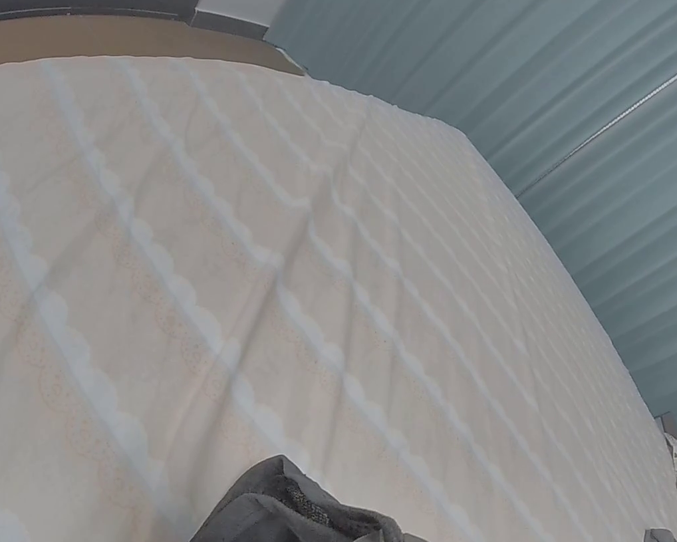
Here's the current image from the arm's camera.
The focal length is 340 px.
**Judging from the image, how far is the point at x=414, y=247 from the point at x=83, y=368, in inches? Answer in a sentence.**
The direct distance between the point at x=414, y=247 and the point at x=83, y=368 works out to 15 inches.

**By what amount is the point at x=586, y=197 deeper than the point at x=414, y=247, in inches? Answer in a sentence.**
The range offset of the point at x=586, y=197 beyond the point at x=414, y=247 is 32 inches.

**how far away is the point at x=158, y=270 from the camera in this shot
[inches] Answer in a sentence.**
The camera sees the point at x=158, y=270 at a depth of 9 inches.

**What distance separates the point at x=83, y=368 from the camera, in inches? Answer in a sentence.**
The range from the camera to the point at x=83, y=368 is 6 inches.

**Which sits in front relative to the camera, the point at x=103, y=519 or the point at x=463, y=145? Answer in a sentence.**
In the comparison between the point at x=103, y=519 and the point at x=463, y=145, the closer to the camera is the point at x=103, y=519.

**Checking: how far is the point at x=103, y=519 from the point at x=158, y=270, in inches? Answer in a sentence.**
The distance of the point at x=103, y=519 from the point at x=158, y=270 is about 6 inches.

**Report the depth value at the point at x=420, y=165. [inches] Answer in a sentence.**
The estimated depth of the point at x=420, y=165 from the camera is 26 inches.

